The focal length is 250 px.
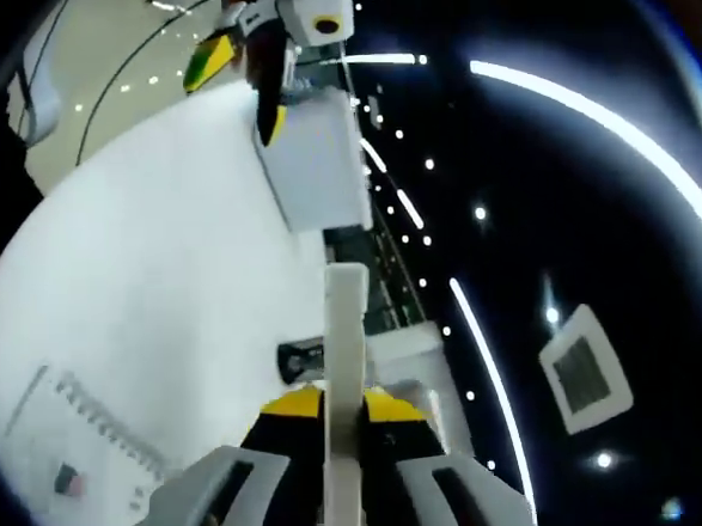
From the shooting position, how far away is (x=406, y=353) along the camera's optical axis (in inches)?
202.27

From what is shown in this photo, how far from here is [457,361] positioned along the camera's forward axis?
4665mm

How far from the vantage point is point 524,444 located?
86.46 inches

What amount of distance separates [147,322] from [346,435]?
0.167 metres

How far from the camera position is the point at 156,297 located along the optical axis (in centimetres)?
16.0

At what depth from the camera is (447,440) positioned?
154.72 inches

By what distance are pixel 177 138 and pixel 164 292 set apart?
18.5 centimetres

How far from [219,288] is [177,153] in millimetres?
171

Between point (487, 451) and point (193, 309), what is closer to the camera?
point (193, 309)

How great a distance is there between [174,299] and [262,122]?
197 mm

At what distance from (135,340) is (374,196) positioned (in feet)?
22.203

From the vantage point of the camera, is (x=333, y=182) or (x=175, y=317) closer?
(x=175, y=317)

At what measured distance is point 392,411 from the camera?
83 millimetres

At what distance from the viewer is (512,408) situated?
258.6cm

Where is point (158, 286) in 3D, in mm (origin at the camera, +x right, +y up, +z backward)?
(-160, -18, -166)

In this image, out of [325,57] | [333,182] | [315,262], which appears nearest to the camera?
[333,182]

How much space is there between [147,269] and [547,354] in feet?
8.772

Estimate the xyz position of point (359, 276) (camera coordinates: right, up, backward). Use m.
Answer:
(0.004, -0.006, -0.110)

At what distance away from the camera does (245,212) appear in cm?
41.9

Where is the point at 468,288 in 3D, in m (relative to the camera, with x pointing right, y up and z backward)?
(1.892, -0.400, -3.769)

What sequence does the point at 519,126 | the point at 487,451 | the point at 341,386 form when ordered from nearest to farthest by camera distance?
the point at 341,386
the point at 519,126
the point at 487,451

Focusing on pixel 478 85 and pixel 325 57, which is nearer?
pixel 478 85

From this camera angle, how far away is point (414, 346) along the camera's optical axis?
5173mm
